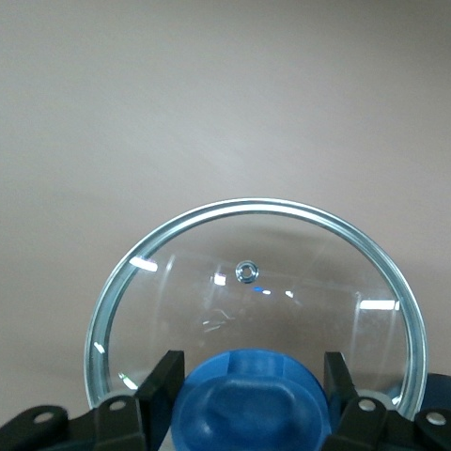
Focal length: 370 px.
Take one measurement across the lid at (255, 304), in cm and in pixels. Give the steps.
Physical size ≈ 16.2 cm
Opposite edges: (98, 299), (419, 311)
Apparent size = √((419 - 98)² + (311 - 299)²) = 321 px
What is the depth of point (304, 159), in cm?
34.3
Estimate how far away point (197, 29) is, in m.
0.325
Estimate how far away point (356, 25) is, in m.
0.331
